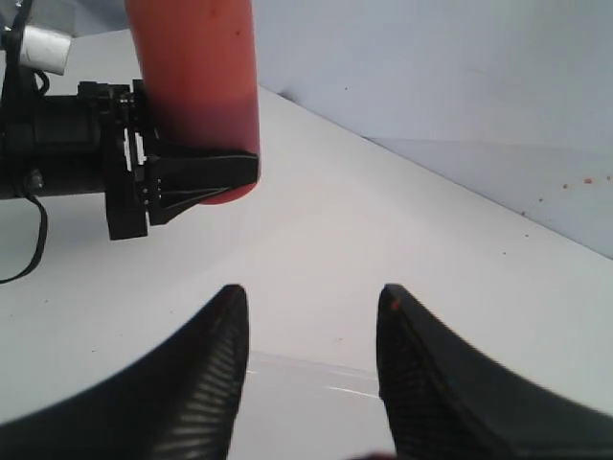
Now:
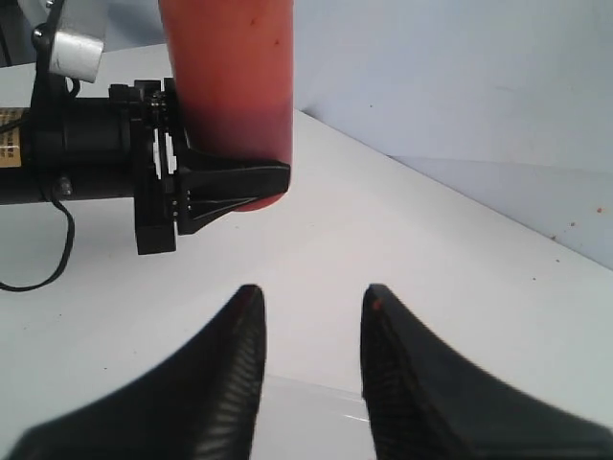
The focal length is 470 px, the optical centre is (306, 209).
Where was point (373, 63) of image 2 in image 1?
[345, 45]
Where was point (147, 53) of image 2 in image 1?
[116, 38]
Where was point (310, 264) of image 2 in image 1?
[288, 248]
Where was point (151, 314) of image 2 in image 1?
[130, 303]
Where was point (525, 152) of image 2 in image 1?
[495, 131]
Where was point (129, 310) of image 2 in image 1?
[108, 299]
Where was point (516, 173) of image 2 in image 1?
[487, 152]
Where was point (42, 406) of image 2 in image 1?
[24, 397]
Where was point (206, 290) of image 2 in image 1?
[184, 277]
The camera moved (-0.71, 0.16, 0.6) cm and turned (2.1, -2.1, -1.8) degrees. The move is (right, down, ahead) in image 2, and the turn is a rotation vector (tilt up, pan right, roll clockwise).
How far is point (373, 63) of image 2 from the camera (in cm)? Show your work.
In image 1: (345, 45)
Lens distortion: small
Corrected for the turn = (345, 45) rotated by (-2.1, 2.1, 1.8) degrees = (367, 65)
Parallax in x = 367 − 373 = -6 px, too small to triangulate
Depth ≈ 69.1 cm
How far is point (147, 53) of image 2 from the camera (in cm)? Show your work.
In image 1: (116, 38)
Lens distortion: small
Corrected for the turn = (116, 38) rotated by (-2.1, 2.1, 1.8) degrees = (143, 54)
Parallax in x = 143 − 147 = -4 px, too small to triangulate
Depth ≈ 101.0 cm
